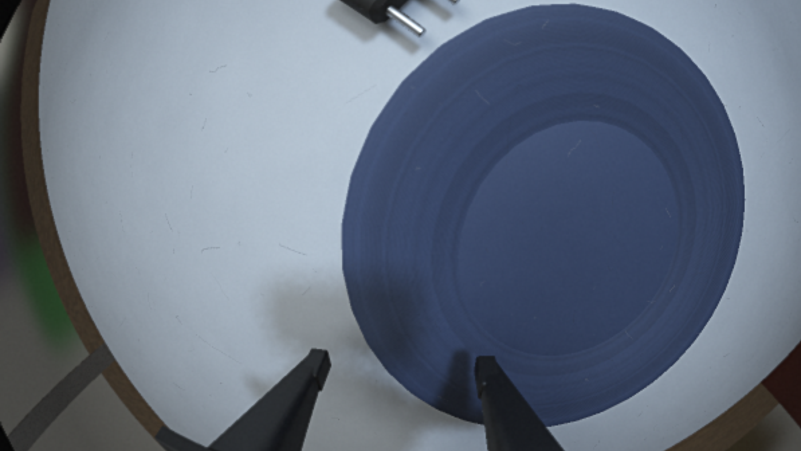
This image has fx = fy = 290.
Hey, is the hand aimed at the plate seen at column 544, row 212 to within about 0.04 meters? no
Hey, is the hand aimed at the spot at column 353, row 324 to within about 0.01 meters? no
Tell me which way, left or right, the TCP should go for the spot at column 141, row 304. left
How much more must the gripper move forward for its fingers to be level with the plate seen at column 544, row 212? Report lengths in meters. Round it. about 0.03 meters
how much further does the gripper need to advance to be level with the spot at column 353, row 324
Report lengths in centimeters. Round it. about 3 centimeters
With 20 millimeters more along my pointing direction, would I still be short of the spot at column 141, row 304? yes
